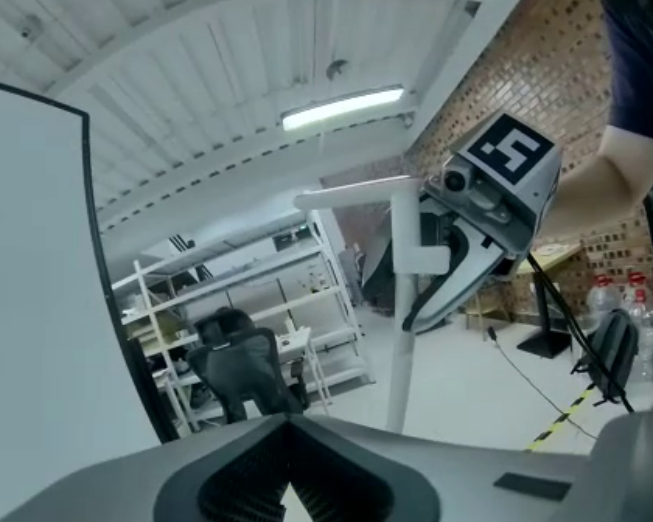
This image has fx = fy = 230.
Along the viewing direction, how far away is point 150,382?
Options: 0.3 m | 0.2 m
0.3 m
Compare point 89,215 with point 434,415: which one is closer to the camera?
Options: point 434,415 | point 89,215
point 89,215
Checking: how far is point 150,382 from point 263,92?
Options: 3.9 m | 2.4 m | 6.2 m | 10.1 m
2.4 m
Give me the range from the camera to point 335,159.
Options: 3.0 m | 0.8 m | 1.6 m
3.0 m
